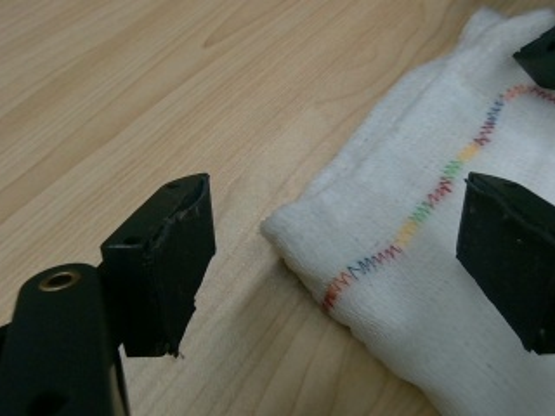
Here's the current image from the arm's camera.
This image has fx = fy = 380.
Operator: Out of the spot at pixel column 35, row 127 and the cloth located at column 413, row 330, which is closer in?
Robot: the cloth located at column 413, row 330
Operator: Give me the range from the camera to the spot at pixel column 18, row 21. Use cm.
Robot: roughly 20.0 cm
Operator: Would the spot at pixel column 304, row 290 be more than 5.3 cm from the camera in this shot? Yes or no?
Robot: yes
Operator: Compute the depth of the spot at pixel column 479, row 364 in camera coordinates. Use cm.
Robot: roughly 8.8 cm
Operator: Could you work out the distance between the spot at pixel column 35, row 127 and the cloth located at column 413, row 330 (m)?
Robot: roughly 0.168 m
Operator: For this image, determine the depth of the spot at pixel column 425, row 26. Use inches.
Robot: roughly 6.5 in
